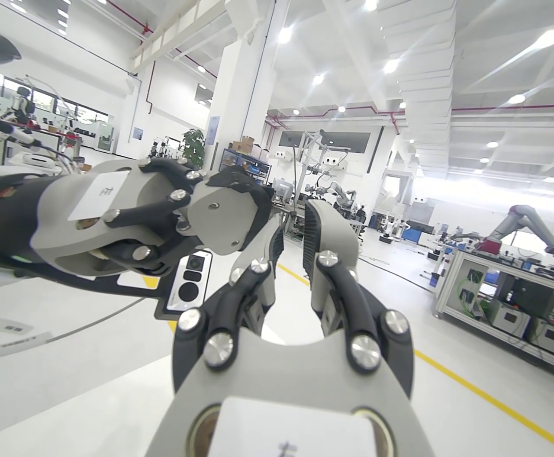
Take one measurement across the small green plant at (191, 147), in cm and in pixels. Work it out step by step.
True span ≈ 62.8 cm
Endpoints: (180, 147), (204, 148)
Span in the image = sqrt((204 - 180)^2 + (148 - 147)^2) = 24 px
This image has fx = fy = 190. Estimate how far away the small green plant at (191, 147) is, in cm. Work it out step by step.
Distance = focal length * true span / span in the image = 190 * 62.8 / 24 = 497.2 cm
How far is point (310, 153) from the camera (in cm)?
438.4
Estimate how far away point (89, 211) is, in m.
0.105
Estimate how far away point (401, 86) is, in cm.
448.9
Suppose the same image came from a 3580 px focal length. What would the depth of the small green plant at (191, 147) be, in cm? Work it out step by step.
Distance = focal length * true span / span in the image = 3580 * 62.8 / 24 = 9367.7 cm
